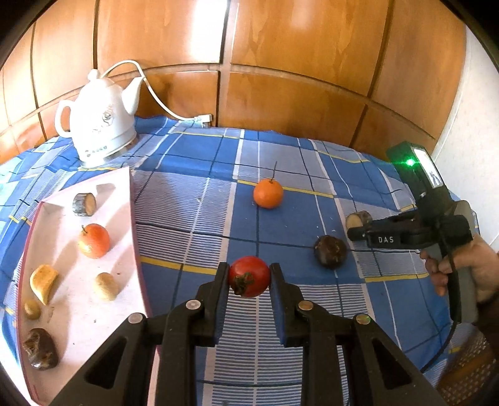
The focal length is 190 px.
> With fingers that open to 3 cm, is the orange located at (x=267, y=193) narrow enough for the gripper to close around it?
No.
> How must the tomato located at (x=248, y=272) translate in the camera frame (left/right, up/down, forward/back) to arrive where the orange located at (x=267, y=193) is? Measure in centimeters.
2.5 to the right; 6.3 up; 14.2 forward
